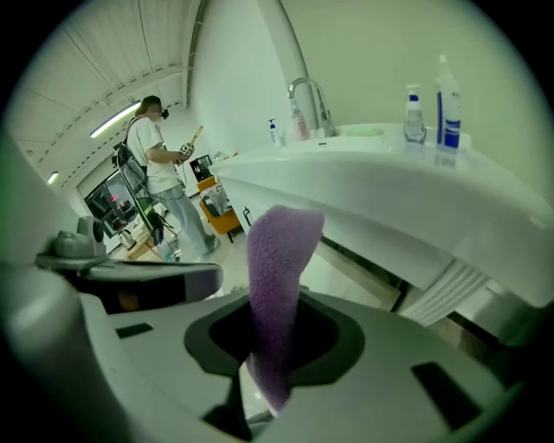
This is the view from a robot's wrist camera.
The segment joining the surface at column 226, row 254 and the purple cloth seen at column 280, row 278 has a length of 1.3 metres.
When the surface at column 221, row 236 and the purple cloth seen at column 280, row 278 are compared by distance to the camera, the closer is the purple cloth seen at column 280, row 278.
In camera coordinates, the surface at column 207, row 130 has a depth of 2.1 metres.
